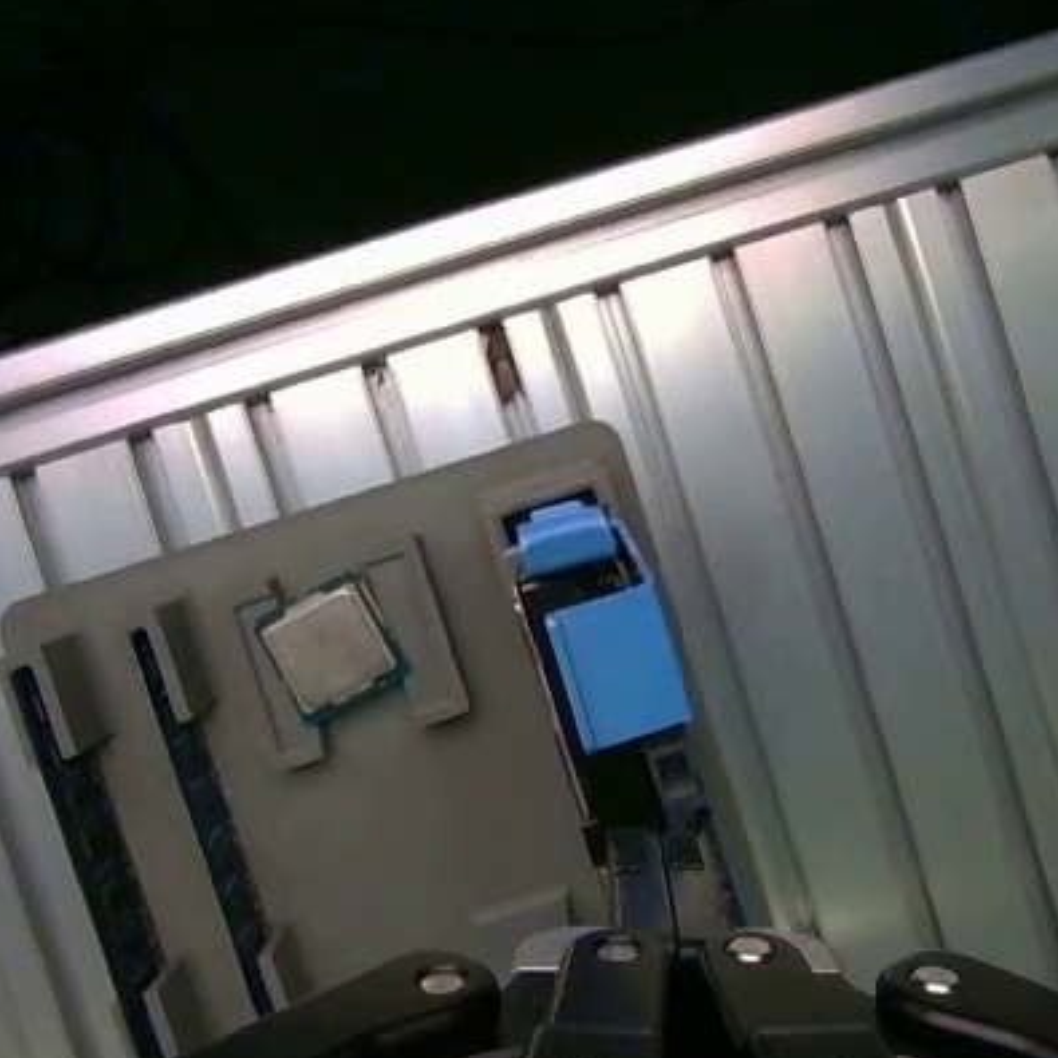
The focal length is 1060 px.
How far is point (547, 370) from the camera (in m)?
0.348
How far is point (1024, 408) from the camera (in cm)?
35.5
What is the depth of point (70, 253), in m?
1.130
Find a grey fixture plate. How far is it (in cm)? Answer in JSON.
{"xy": [424, 810], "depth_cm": 34.0}
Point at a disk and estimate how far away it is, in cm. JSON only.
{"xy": [603, 649], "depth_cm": 19.0}
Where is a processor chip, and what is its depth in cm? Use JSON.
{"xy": [330, 644], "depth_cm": 32.6}
